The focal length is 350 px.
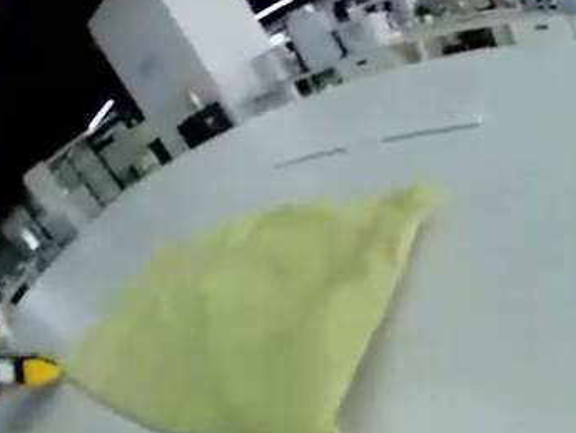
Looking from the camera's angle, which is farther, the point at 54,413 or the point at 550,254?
the point at 54,413

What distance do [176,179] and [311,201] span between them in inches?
26.98

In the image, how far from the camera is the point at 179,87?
115.26 inches

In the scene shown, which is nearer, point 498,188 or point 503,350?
point 503,350

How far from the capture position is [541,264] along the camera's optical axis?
0.464ft

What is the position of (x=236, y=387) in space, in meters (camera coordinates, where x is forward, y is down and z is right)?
(0.169, 0.089, -0.029)

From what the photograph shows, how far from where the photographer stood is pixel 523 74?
0.43 metres

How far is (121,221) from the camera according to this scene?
0.92 metres

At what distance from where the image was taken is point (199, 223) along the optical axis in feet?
1.53

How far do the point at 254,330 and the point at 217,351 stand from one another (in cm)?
2.8

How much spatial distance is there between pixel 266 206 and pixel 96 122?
6.45 metres

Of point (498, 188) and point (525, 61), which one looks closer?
point (498, 188)

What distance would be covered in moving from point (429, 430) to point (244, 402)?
0.10 metres

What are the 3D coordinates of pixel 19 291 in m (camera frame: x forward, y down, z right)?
(4.181, 0.840, -4.183)

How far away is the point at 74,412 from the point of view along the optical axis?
0.24 m

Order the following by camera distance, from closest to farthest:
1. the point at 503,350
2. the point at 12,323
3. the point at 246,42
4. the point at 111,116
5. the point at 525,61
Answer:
the point at 503,350 < the point at 525,61 < the point at 12,323 < the point at 246,42 < the point at 111,116

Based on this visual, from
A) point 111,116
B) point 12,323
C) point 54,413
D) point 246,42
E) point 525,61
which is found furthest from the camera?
point 111,116

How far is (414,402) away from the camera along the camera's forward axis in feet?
0.38

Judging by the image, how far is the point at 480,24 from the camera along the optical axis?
5.508 ft

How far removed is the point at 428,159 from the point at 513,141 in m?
0.08

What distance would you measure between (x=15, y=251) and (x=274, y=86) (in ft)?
17.21

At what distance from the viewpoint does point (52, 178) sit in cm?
543.0

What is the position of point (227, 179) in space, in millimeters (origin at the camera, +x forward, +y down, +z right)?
(599, -66, -103)
